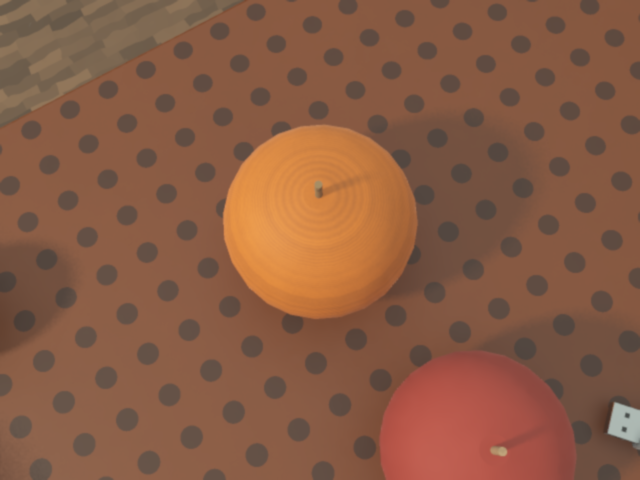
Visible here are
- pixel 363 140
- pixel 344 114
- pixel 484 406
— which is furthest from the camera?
pixel 344 114

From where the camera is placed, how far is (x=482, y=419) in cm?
21.5

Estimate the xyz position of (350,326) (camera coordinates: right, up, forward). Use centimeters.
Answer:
(1.2, -3.4, 28.1)

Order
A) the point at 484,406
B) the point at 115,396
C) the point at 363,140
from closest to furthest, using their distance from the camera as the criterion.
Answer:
the point at 484,406
the point at 363,140
the point at 115,396

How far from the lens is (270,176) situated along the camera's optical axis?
0.23m

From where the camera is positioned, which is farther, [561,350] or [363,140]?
[561,350]

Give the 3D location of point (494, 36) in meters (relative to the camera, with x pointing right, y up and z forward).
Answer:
(0.076, 0.089, 0.312)

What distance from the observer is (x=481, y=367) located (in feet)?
0.75

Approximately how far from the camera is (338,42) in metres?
0.31

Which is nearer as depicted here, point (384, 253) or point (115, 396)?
point (384, 253)

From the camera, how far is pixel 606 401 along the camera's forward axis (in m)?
0.27

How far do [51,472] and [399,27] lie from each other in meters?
0.23

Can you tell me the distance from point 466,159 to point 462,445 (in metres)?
0.13

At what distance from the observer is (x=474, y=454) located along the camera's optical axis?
21.2 cm

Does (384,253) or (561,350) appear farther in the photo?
(561,350)

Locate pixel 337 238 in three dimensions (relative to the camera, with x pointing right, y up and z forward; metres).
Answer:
(0.006, 0.000, 0.226)

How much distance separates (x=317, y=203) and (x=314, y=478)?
10.9 centimetres

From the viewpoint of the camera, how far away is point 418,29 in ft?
1.03

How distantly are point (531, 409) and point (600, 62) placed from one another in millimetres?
167

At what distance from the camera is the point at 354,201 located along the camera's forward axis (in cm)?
22.8

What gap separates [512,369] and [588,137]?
0.12 m

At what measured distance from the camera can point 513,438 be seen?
21.3cm

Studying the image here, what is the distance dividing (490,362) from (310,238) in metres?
0.07
